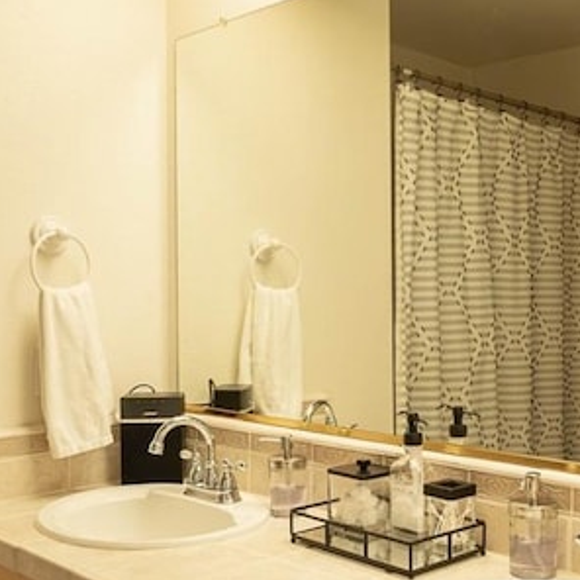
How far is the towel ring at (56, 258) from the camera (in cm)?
194.8
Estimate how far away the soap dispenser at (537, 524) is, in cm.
136.3
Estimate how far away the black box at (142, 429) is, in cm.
202.3
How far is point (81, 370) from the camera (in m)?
1.93
